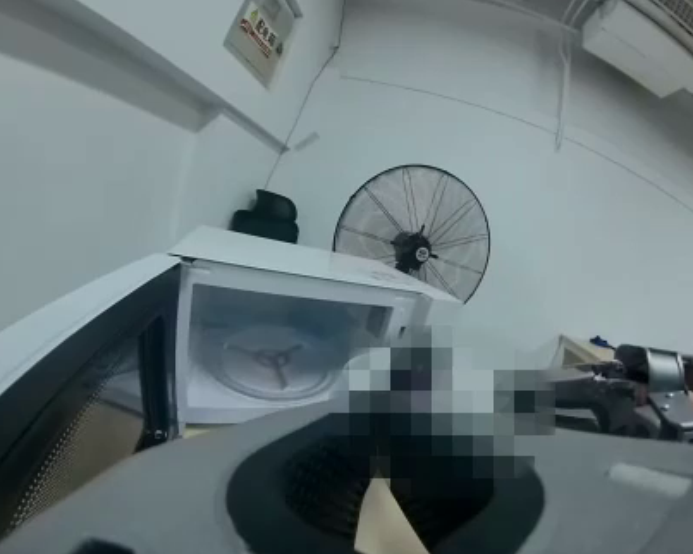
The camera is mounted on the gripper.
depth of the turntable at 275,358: 0.5 m.
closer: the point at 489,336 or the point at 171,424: The point at 171,424.
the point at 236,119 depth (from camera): 1.2 m.
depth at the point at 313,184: 1.7 m.
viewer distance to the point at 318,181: 1.7 m.
